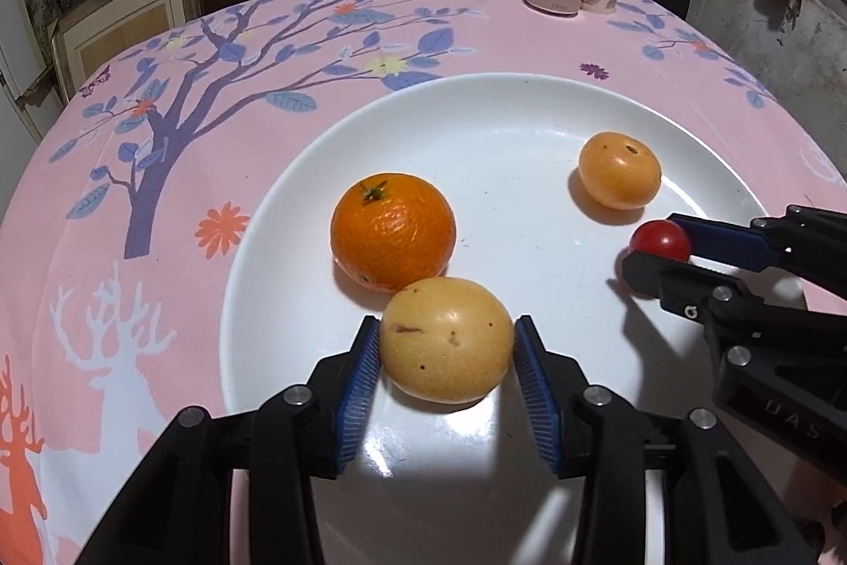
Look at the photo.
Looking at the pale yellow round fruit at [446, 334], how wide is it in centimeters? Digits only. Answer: 4.1
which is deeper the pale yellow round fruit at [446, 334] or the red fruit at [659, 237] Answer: red fruit
